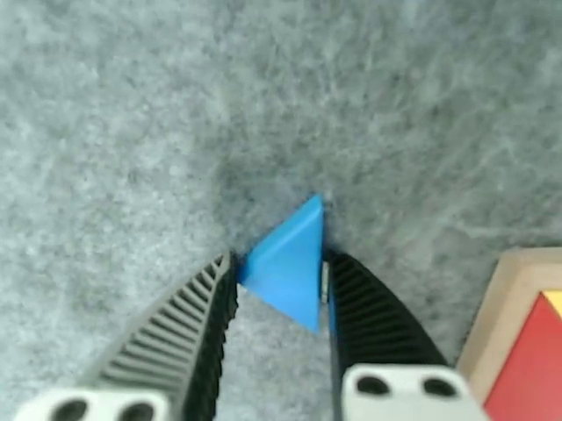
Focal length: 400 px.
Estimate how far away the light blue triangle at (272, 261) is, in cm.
11.3
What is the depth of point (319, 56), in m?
0.09
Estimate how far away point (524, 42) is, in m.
0.09
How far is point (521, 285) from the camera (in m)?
0.11
